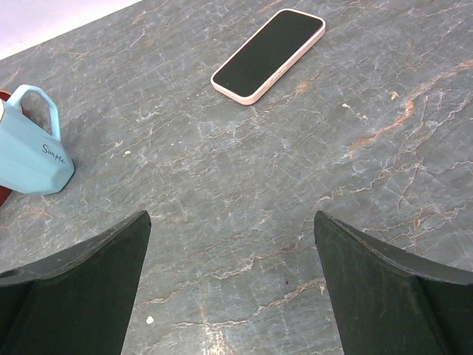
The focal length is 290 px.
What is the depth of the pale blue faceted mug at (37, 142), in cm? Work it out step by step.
True size ≈ 12.6 cm
Opposite edges: (37, 86), (37, 193)
Apparent size = 193 - 86 = 107 px
Depth = focal length × true size / apparent size = 290 × 12.6 / 107 = 34.1 cm
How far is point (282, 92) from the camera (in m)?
0.340
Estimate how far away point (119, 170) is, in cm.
36.0
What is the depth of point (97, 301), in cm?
9.2
